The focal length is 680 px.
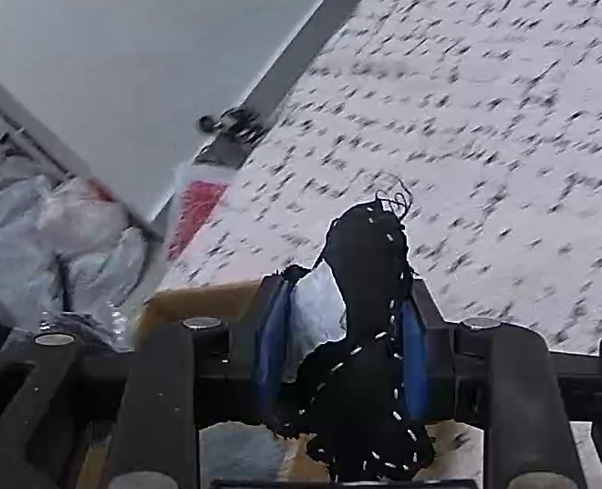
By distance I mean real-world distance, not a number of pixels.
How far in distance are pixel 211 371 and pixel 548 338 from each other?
244 mm

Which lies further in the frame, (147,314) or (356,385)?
(147,314)

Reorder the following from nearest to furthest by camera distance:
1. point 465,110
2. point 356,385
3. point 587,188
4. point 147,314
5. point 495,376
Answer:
point 495,376 < point 356,385 < point 587,188 < point 147,314 < point 465,110

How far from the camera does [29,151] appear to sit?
159.3 centimetres

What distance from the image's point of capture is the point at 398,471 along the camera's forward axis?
4.19 inches

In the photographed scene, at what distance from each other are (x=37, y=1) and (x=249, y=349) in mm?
1399

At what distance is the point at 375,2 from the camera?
59.4 centimetres

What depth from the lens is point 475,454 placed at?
0.284 m

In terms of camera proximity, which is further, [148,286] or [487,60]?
[148,286]

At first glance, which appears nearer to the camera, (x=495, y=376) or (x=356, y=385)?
(x=495, y=376)

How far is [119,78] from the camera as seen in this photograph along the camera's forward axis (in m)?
1.433

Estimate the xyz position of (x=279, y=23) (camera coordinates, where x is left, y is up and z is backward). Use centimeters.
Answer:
(5.7, 54.9, -163.8)

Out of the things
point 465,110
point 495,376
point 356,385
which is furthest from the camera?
point 465,110

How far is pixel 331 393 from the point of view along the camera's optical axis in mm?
111

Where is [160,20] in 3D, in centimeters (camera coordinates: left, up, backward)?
(32.2, 49.6, -145.7)

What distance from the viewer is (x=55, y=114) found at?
4.486 feet

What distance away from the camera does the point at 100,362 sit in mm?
94

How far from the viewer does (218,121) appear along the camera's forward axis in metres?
1.504

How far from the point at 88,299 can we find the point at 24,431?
1.537 metres

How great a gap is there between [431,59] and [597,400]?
0.436 meters

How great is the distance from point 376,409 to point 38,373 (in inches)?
2.07

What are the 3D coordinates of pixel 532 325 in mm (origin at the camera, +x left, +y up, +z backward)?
(-110, -41, -315)

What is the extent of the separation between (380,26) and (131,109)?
1.010 metres
